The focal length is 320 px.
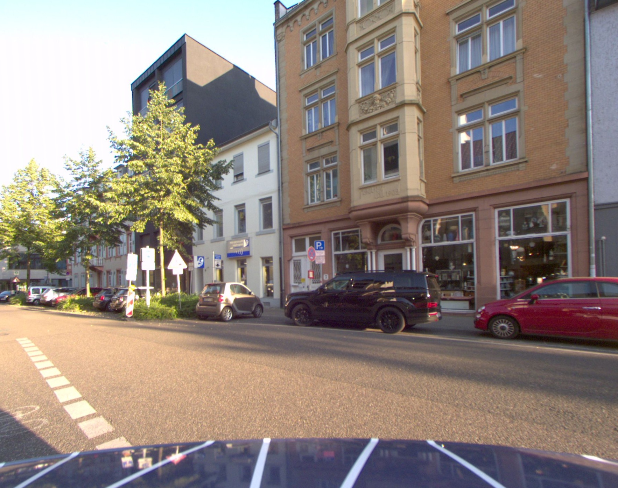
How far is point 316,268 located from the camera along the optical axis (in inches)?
652

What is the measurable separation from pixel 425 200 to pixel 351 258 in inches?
225

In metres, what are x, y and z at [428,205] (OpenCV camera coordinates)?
(4.47, -1.40, 13.30)

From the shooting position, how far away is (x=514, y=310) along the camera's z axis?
810 cm

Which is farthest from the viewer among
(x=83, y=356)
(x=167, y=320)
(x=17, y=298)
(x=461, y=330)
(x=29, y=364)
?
(x=17, y=298)

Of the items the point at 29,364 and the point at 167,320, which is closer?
the point at 29,364

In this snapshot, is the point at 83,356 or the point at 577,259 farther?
the point at 577,259

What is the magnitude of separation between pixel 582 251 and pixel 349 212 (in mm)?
7393

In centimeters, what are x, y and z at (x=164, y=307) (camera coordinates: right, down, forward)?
(-663, 286, 1355)

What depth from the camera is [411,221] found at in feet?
42.3

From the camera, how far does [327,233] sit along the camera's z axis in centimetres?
1596

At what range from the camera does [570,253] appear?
1117 centimetres

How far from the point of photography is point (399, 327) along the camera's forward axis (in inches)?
335

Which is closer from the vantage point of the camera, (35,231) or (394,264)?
(394,264)

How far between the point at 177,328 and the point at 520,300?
9.98m

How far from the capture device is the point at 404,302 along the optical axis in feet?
28.5

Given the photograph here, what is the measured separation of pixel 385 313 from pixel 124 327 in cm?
927

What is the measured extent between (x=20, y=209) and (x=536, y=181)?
132 feet

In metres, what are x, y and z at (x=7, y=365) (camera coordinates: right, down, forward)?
(-6.30, 2.50, 5.62)

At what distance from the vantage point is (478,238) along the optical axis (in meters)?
12.4

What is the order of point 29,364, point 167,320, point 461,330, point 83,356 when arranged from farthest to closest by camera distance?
point 167,320
point 461,330
point 83,356
point 29,364

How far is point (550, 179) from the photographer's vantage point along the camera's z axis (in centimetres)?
1149

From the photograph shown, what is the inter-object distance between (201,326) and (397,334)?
681cm
